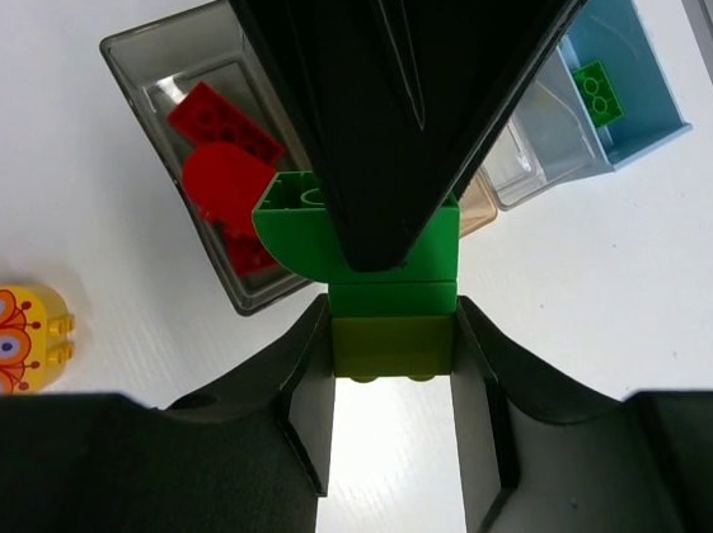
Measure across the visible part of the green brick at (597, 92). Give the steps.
Actual size ≈ 4.8 cm
Opposite edges: (585, 65), (611, 122)
Size in the image = √((611 - 585)² + (122 - 65)²) = 63 px
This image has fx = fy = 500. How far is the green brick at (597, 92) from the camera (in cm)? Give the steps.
Distance = focal length · actual size / size in the image = 500 · 4.8 / 63 = 38.1 cm
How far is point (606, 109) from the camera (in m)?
0.388
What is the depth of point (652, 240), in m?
0.418
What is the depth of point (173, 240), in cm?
31.4
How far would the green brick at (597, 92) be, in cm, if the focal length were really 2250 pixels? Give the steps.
Distance = focal length · actual size / size in the image = 2250 · 4.8 / 63 = 171.4 cm
